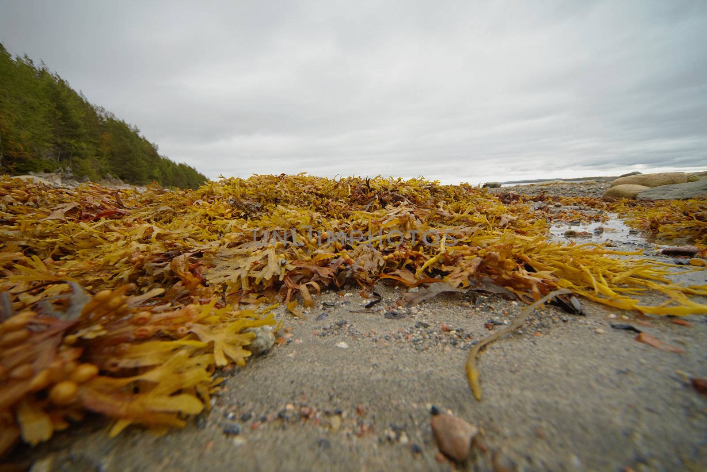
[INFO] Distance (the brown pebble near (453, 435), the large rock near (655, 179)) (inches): 131
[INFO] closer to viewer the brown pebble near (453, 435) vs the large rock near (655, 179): brown pebble
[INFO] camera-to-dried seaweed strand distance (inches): 12
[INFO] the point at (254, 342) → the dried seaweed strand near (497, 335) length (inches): 10
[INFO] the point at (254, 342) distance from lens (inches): 12
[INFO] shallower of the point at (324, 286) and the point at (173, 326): point at (173, 326)
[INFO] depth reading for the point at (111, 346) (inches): 10
